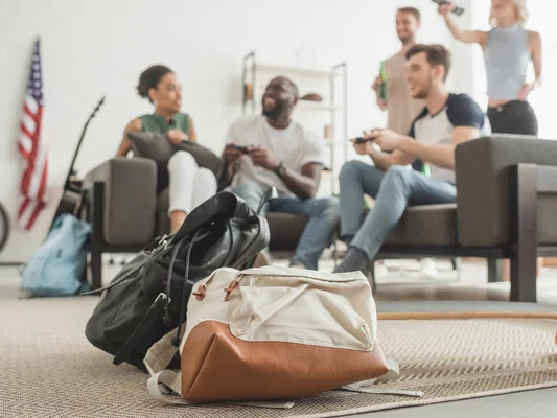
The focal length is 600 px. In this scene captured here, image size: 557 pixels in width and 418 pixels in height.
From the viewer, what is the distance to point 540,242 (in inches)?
79.5

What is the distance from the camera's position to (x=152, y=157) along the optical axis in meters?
2.78

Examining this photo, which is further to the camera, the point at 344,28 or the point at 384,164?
the point at 344,28

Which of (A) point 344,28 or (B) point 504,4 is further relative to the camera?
(A) point 344,28

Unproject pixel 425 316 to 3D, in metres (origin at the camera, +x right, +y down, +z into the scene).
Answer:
(0.27, 0.20, 1.09)

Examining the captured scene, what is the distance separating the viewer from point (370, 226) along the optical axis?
222cm

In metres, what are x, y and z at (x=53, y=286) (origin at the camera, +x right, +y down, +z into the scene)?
(-0.97, 0.34, 2.63)

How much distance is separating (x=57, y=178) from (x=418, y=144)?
3.41 m

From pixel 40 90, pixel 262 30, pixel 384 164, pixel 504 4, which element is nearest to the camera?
pixel 384 164

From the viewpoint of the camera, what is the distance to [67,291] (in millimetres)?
2673

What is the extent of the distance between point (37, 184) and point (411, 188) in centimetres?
348

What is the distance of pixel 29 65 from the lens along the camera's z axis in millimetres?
4817

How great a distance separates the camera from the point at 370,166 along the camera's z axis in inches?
100.0

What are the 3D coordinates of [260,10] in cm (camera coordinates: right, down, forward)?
(-17, -186, 567)

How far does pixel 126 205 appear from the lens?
8.59ft

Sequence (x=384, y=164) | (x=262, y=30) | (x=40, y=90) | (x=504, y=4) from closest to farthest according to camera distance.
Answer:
(x=384, y=164) < (x=504, y=4) < (x=40, y=90) < (x=262, y=30)

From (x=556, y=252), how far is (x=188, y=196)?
1.44 metres

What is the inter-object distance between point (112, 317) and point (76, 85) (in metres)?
4.28

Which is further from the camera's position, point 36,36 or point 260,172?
point 36,36

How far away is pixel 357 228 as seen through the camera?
242 cm

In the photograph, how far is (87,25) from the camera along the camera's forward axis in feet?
16.5

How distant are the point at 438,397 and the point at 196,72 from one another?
15.7ft

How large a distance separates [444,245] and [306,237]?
25.5 inches
